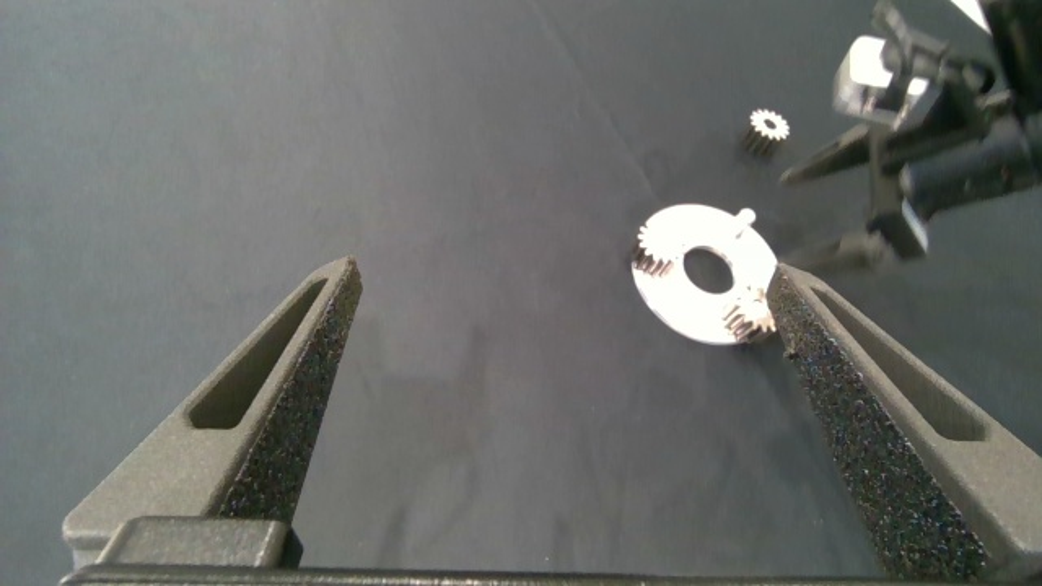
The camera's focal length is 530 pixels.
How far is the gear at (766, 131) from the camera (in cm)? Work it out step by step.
Physical size ≈ 4.8 cm
Edges: (760, 154), (773, 112)
Apparent size = √((773 - 760)² + (154 - 112)²) = 44 px
Depth = focal length × physical size / apparent size = 530 × 4.8 / 44 = 57.8 cm
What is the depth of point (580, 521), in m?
0.358
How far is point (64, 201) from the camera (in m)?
0.413
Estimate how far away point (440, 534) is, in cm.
34.1
